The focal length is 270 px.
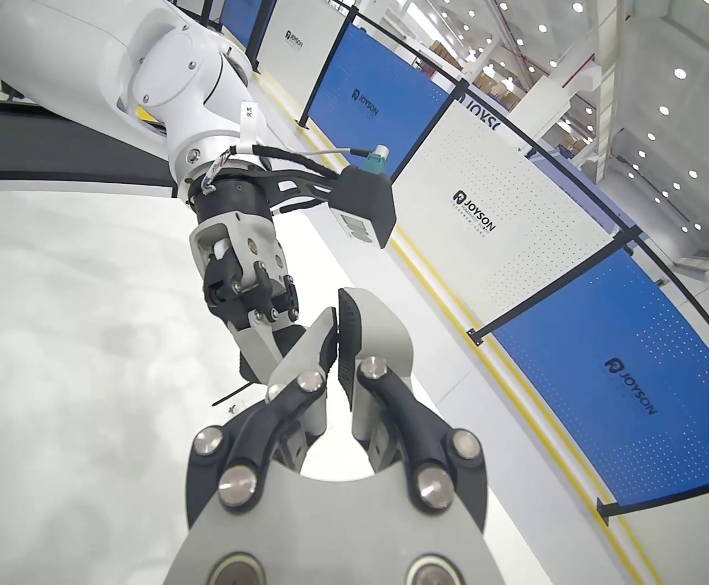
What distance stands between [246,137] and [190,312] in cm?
29.8

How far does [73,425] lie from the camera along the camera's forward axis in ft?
0.806

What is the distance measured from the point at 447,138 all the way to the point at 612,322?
1442 millimetres

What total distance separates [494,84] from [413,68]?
3126 mm

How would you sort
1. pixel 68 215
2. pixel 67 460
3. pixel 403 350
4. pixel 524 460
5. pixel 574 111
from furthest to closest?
1. pixel 574 111
2. pixel 524 460
3. pixel 68 215
4. pixel 67 460
5. pixel 403 350

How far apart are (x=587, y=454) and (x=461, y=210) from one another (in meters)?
1.711

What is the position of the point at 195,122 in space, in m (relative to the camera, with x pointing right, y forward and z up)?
(-0.111, 0.188, 0.120)

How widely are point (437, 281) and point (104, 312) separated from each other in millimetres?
1822

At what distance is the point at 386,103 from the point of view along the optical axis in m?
1.951

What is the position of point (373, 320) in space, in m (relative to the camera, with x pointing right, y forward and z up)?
(0.009, 0.099, -0.013)

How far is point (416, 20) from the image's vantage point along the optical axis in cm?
347.9

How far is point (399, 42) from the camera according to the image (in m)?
1.869

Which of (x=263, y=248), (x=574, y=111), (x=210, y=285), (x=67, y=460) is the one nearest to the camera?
(x=210, y=285)

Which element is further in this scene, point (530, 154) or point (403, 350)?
point (530, 154)

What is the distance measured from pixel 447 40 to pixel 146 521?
5749 millimetres

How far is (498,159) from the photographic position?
61.73 inches

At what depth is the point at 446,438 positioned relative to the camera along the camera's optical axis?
0.066 m

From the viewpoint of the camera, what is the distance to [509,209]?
1569 millimetres

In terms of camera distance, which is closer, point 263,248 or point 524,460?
point 263,248

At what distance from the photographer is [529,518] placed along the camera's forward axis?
123.3 centimetres

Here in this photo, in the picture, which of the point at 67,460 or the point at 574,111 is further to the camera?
the point at 574,111

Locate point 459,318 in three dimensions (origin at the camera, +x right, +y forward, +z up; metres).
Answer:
(0.724, 1.737, -0.208)

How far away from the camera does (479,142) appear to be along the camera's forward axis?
161.2 cm
